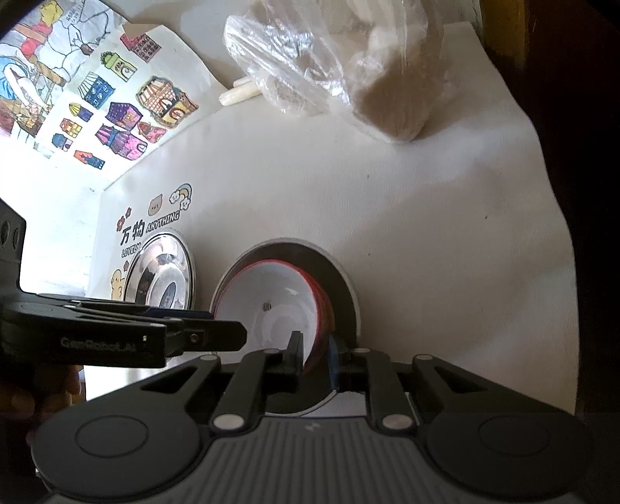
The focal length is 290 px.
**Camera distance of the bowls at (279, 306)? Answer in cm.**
Roughly 16.5 centimetres.

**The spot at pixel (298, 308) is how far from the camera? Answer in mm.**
Roughly 158 millimetres.

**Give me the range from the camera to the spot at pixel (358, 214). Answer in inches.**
Roughly 9.1 inches.

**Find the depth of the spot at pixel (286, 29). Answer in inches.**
Roughly 6.4 inches.

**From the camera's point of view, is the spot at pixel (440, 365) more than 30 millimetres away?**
Yes.

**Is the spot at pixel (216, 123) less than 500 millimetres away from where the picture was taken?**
Yes.

